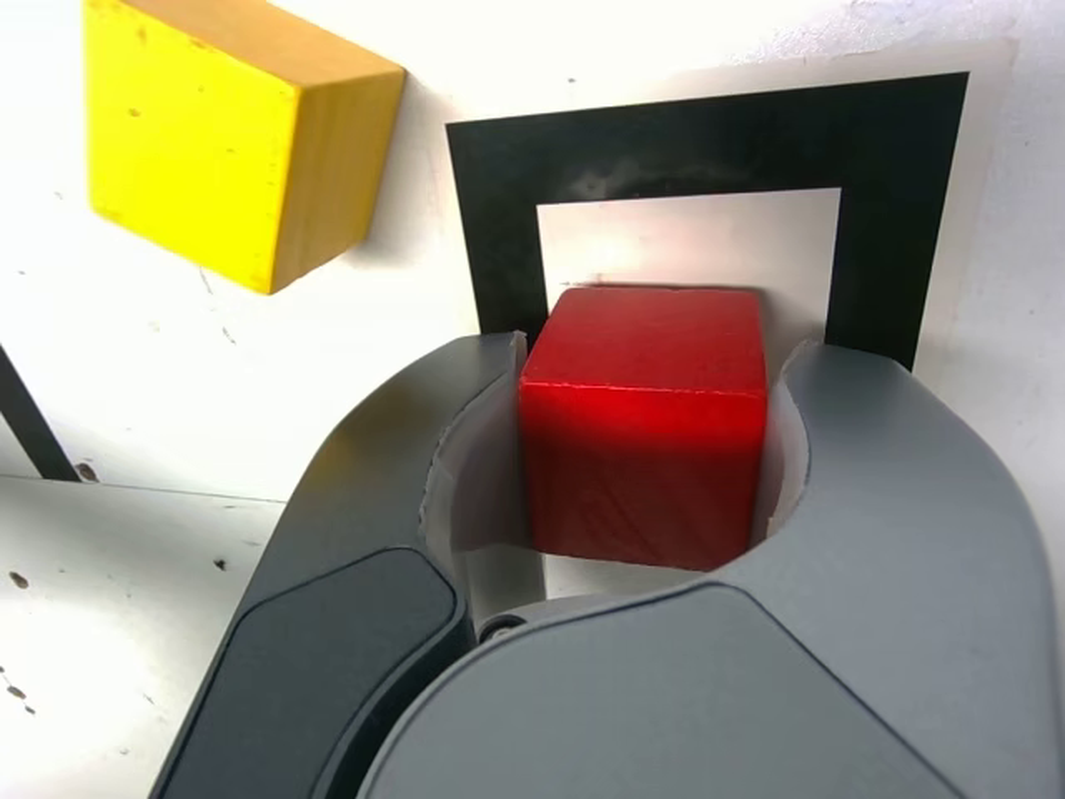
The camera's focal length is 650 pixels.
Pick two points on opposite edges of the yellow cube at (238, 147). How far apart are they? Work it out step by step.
Real size ≈ 5.7 cm
Opposite edges: (87, 147), (390, 147)
Apparent size = 390 - 87 = 303 px
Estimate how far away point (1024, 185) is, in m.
0.117
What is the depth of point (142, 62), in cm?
10.7
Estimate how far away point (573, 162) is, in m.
0.136
